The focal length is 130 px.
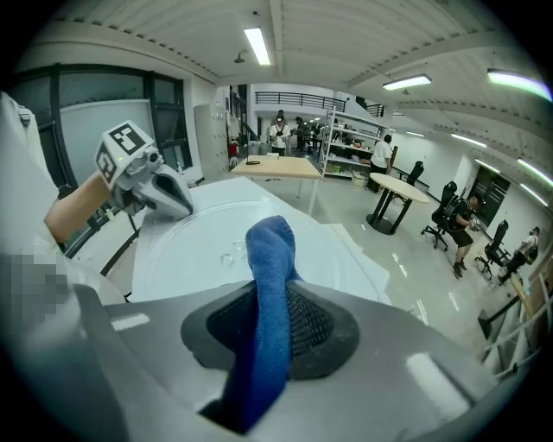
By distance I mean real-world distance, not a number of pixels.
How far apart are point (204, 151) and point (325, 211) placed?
116.62 inches

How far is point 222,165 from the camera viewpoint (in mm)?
3213

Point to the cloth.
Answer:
[270, 258]

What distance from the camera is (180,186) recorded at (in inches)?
8.15

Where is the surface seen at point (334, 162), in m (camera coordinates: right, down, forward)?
(1.810, -1.649, 3.585)

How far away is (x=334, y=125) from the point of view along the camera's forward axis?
2909 millimetres

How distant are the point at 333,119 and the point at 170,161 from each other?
3.934 m

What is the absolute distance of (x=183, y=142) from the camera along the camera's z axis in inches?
95.65

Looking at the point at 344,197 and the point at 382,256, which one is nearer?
the point at 382,256

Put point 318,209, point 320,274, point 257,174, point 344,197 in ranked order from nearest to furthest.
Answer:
point 320,274 → point 257,174 → point 318,209 → point 344,197

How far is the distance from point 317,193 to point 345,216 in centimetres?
82.4

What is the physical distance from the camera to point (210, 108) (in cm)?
210.0

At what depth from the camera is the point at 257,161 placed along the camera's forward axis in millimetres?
1678

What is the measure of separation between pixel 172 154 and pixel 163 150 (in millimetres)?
304

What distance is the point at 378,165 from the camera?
8.693 ft

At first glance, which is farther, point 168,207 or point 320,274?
point 168,207

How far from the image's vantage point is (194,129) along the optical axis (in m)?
2.343

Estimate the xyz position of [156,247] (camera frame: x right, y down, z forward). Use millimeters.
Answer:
(-184, 48, 158)

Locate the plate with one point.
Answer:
(194, 251)
